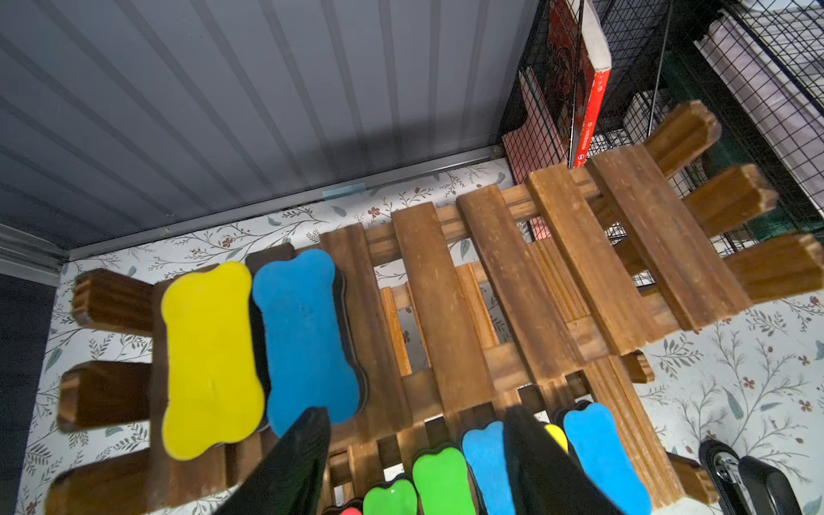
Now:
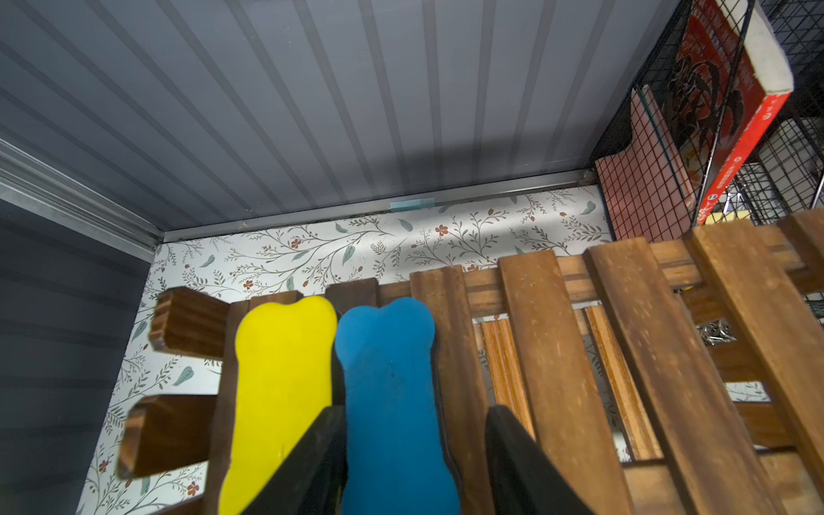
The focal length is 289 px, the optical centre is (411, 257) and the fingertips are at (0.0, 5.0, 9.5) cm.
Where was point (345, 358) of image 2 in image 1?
[262, 303]
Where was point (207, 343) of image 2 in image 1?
[135, 318]
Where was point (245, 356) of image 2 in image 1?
[171, 319]
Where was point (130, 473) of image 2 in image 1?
[72, 424]
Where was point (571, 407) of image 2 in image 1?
[446, 312]
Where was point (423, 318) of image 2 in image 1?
[325, 261]
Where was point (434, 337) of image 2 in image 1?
[337, 276]
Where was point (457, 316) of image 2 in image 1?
[359, 261]
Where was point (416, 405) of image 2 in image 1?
[323, 326]
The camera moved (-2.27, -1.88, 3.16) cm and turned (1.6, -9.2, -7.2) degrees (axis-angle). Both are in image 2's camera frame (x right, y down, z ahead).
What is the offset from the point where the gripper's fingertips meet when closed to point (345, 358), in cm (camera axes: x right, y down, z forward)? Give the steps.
Match in image 1: (262, 303)
Lens distortion: small
Without the rotation = (262, 303) rotated by (-1.6, 9.2, 7.2) degrees = (311, 293)
Disparity in y = 293 - 358 = -65 px
Pixels from centre = 293 - 257 = 36 px
Depth = (focal length * move down - pixels from centre * move ahead) / disparity = (289 * (-1.88) - 36 * 3.16) / (-65) = (-543.32 - 113.76) / (-65) = -657.08 / (-65) = 10.1 cm
Right of the camera ~ -2.3 cm
Down from the camera ~ 3.3 cm
From the fingertips = (right, down, depth) - fingertips = (-2.3, 3.3, 10.1) - (0.0, 5.0, 9.5) = (-2.3, -1.7, 0.6) cm
If I closed now, would that point be between the fingertips? maybe
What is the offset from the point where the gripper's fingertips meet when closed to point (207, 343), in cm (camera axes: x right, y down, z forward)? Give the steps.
Match in image 1: (135, 318)
Lens distortion: small
Without the rotation = (135, 318) rotated by (-1.6, 9.2, 7.2) degrees = (207, 290)
Disparity in y = 290 - 343 = -53 px
Pixels from centre = 290 - 257 = 33 px
Depth = (focal length * move down - pixels from centre * move ahead) / disparity = (289 * (-1.88) - 33 * 3.16) / (-53) = (-543.32 - 104.28) / (-53) = -647.6 / (-53) = 12.2 cm
Right of the camera ~ -8.6 cm
Down from the camera ~ 3.4 cm
From the fingertips = (right, down, depth) - fingertips = (-8.6, 3.4, 12.2) - (0.0, 5.0, 9.5) = (-8.6, -1.6, 2.7) cm
If I closed now, would that point be between the fingertips? no
